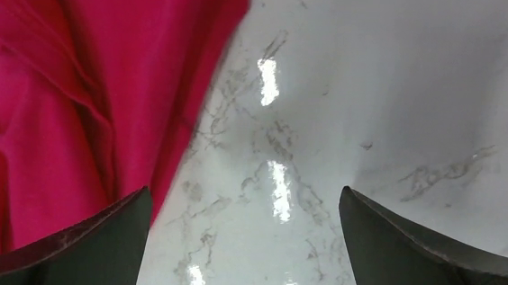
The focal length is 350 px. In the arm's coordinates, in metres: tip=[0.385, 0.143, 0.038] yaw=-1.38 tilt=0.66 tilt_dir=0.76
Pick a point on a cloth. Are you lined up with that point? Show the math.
Cloth: pixel (97, 31)
Spot straight below the gripper: (266, 174)
Gap right in the image: about -0.089 m
Gap up in the image: about 0.068 m
Image right, in the arm's axes = (cos(yaw), sin(yaw)) = (cos(-1.38), sin(-1.38)) = (0.190, -0.982)
Image up, in the arm's axes = (-sin(yaw), cos(yaw)) = (0.982, 0.190)
Move = gap right * image right + gap up * image up = -0.089 * (0.190, -0.982) + 0.068 * (0.982, 0.190) = (0.050, 0.100) m
Goal = tip + move = (0.385, 0.143) + (0.050, 0.100) = (0.435, 0.243) m
Length of the move = sqrt(0.050^2 + 0.100^2) = 0.112 m
Lined up (within 0.02 m)? 0.112 >= 0.02, so no
